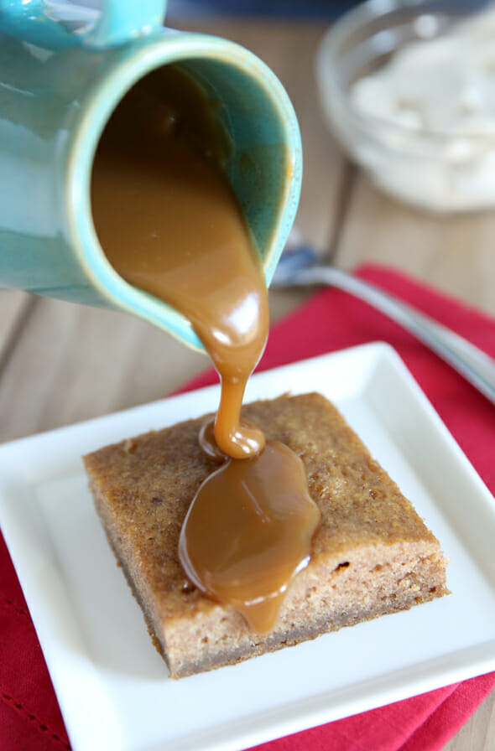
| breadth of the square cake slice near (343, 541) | 6 centimeters. |
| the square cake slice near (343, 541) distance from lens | 29 centimeters. |
